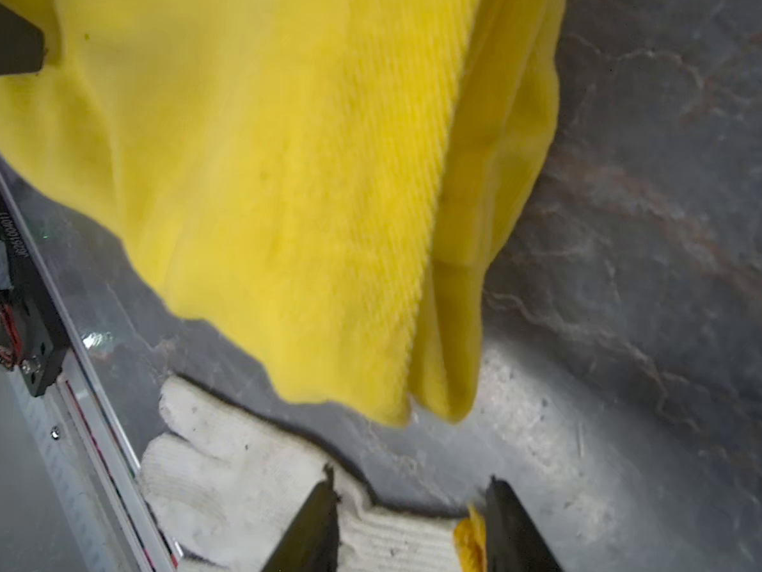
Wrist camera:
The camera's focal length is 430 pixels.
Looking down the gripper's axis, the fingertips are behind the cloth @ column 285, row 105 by 3 cm.
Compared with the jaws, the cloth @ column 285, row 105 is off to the left.
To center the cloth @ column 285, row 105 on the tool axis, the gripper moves 2 cm to the left and 8 cm up.
